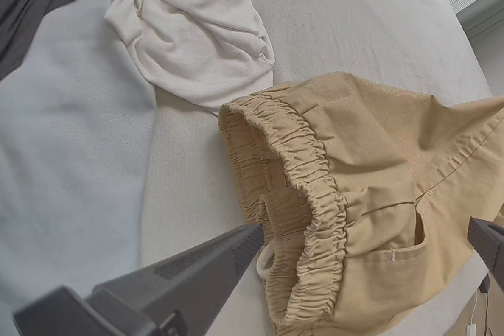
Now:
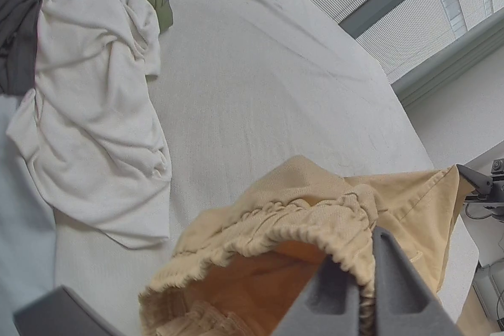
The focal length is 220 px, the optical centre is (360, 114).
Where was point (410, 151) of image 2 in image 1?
[474, 78]
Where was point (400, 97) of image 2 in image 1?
[464, 27]
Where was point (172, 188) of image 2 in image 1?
[274, 73]
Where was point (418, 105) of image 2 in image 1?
[480, 39]
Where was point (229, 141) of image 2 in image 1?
[321, 38]
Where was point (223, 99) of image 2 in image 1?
[311, 2]
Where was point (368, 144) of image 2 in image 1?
[438, 63]
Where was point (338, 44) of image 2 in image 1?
out of view
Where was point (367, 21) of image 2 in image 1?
out of view
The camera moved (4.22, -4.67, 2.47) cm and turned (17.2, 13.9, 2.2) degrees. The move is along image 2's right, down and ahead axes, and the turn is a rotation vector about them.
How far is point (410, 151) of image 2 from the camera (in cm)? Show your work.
In image 1: (474, 78)
Lens distortion: too large to triangulate
Depth by eye: about 92.5 cm
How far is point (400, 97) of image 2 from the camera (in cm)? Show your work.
In image 1: (464, 27)
Lens distortion: too large to triangulate
Depth by eye: about 200.5 cm
